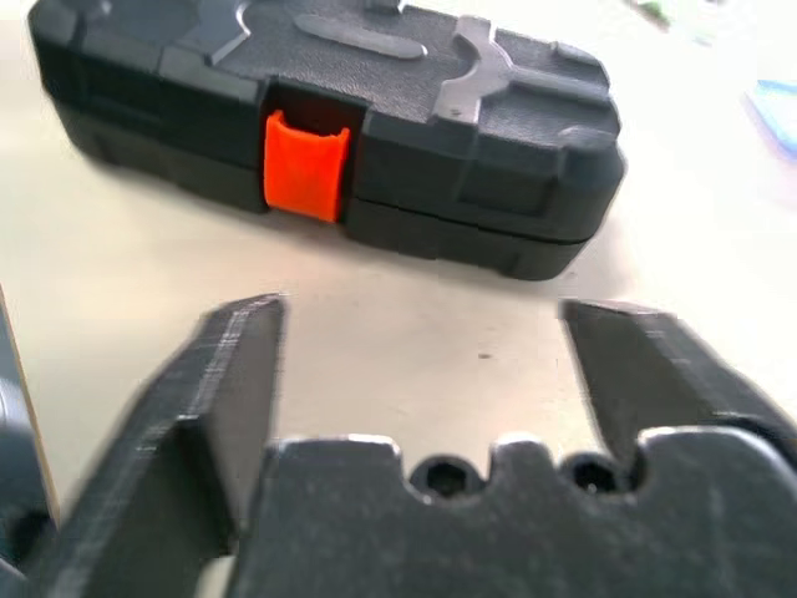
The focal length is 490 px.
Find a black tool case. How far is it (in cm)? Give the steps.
Position in the image: (374, 137)
Endpoints: (32, 44), (622, 176)
Size in the image = √((622 - 32)² + (176 - 44)²) = 605 px
Real size ≈ 22.2 cm
Depth = focal length × real size / size in the image = 490 × 22.2 / 605 = 18.0 cm
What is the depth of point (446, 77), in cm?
19.3
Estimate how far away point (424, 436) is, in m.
0.144
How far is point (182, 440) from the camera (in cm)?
6.3
